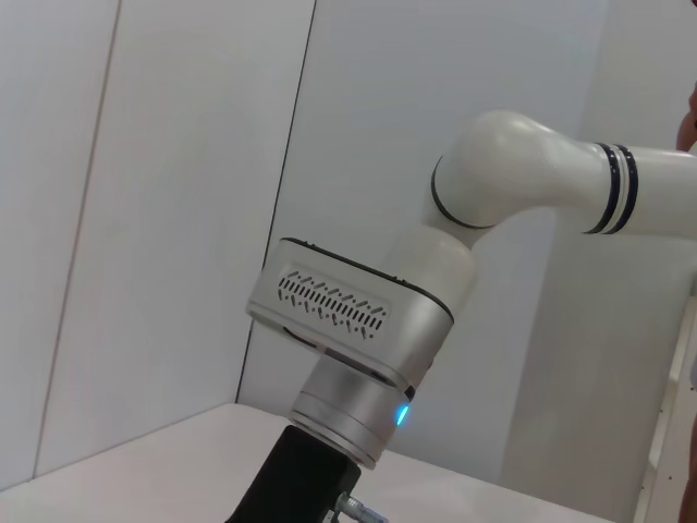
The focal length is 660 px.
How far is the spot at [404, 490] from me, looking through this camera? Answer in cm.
72.7 cm

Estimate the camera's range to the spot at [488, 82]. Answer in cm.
79.4 cm

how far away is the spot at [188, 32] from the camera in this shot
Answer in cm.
62.2 cm

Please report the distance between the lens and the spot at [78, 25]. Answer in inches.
19.8 in

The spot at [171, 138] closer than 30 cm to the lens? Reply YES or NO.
NO

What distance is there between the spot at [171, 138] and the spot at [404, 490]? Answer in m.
0.443 m

